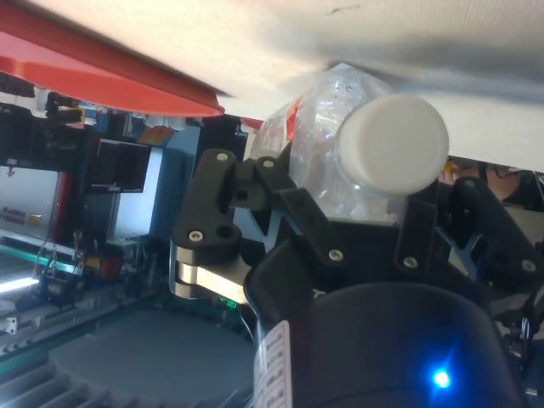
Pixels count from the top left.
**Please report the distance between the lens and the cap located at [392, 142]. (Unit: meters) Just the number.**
0.17

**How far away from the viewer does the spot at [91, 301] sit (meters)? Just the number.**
4.01

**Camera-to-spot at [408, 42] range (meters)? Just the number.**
0.17

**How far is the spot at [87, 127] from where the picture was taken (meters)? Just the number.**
2.75

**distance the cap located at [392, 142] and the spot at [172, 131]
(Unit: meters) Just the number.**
3.38

